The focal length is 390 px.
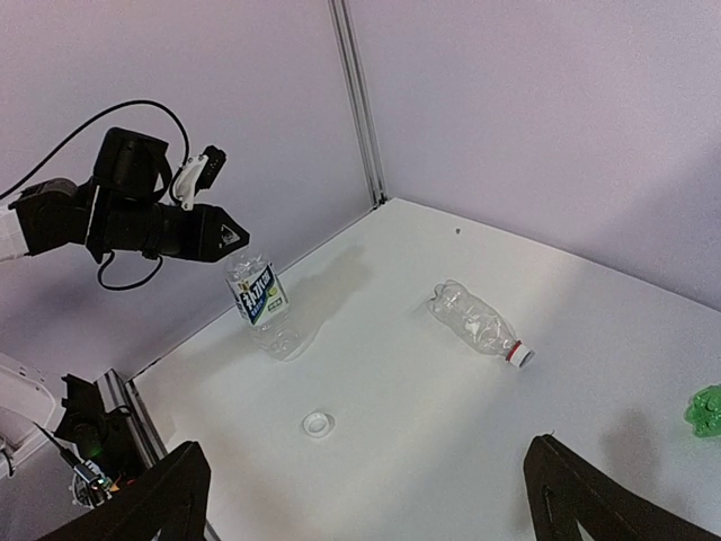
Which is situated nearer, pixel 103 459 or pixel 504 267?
pixel 103 459

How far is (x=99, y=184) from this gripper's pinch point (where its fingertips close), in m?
0.363

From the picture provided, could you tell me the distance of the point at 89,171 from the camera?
19.22 inches

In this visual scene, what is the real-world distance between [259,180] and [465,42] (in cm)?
46.6

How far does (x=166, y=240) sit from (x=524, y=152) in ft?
1.879

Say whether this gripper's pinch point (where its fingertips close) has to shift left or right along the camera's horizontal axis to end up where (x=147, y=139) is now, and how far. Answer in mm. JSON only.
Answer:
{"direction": "left", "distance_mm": 216}

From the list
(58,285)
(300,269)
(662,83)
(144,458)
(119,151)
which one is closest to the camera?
(119,151)

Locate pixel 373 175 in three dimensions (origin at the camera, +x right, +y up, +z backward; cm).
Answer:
(2.7, 23.0, -92.4)

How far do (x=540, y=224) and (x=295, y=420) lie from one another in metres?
0.541

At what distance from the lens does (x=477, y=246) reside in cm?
70.3

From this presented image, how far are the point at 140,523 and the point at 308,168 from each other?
0.793 metres

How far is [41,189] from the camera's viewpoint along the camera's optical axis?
0.276m

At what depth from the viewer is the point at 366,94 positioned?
80.2 cm

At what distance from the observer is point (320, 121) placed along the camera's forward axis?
78.1cm

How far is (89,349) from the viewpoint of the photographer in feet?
1.871

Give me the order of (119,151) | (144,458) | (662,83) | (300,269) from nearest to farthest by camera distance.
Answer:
1. (119,151)
2. (662,83)
3. (144,458)
4. (300,269)

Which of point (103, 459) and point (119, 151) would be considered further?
point (103, 459)

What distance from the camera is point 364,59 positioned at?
0.745 m

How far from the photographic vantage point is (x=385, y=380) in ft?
1.671

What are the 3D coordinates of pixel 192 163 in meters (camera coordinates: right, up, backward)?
(-0.201, 0.124, -0.412)

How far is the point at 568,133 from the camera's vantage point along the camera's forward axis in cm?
52.7

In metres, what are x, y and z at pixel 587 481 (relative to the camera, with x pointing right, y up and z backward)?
(0.048, -0.045, -0.064)

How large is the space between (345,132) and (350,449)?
66.7 cm

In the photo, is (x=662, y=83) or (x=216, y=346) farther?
(x=216, y=346)

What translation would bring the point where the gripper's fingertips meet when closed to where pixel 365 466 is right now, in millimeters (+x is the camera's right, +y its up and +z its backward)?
(3, -179, -320)

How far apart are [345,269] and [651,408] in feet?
1.848

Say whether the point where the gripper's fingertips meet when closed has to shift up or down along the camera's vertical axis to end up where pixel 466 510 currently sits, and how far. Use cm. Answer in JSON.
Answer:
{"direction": "down", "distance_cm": 20.4}
